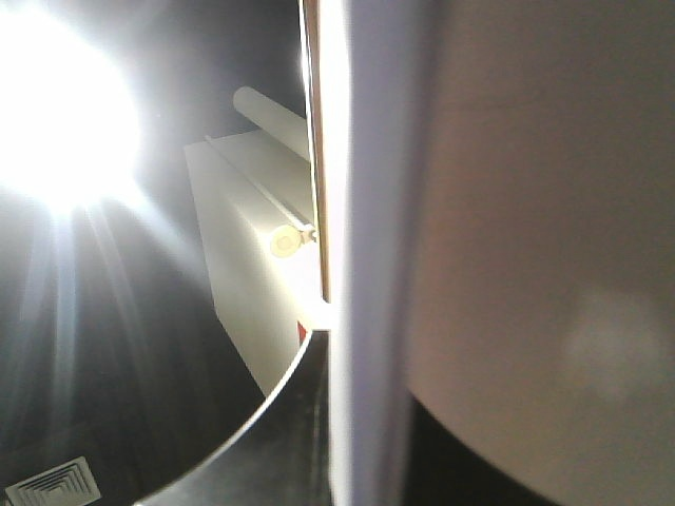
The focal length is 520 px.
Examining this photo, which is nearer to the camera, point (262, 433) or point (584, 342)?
point (262, 433)

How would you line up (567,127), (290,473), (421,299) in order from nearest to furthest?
(290,473) < (567,127) < (421,299)

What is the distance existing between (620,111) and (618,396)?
0.150 m

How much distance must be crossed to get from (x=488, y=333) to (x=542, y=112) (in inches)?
5.66

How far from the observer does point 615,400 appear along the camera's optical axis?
28.3 cm

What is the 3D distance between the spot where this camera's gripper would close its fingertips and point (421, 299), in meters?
0.256

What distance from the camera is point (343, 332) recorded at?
108 mm

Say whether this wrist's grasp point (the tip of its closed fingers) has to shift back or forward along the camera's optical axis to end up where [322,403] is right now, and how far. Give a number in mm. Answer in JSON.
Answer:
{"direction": "back", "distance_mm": 36}

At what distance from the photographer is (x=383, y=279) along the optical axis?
0.237 ft

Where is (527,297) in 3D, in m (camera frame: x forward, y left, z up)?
(0.315, -0.113, -0.036)

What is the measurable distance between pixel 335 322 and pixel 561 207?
0.247 m

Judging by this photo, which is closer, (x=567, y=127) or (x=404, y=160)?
(x=404, y=160)

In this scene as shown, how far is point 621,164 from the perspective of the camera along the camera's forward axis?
0.253 metres

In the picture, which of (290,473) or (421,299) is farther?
(421,299)

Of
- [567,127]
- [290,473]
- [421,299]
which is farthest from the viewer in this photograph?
[421,299]

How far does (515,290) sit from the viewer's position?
321 mm

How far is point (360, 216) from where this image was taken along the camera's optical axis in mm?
63

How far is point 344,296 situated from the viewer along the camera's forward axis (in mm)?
65

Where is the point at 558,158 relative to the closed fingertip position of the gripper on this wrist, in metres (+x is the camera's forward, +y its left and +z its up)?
(0.157, -0.115, 0.072)

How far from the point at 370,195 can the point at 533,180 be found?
0.827 feet

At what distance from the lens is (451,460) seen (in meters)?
0.070

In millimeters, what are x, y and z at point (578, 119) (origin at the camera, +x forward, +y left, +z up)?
(262, -119, 59)

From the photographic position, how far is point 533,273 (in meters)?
0.308

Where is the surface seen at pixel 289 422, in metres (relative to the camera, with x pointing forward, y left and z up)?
(0.078, 0.007, -0.028)

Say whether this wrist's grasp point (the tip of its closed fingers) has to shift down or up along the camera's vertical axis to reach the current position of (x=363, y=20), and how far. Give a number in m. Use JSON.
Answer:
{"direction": "up", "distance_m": 0.053}

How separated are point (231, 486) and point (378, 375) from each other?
39 mm

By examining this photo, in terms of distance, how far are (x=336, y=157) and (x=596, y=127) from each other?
0.237 metres
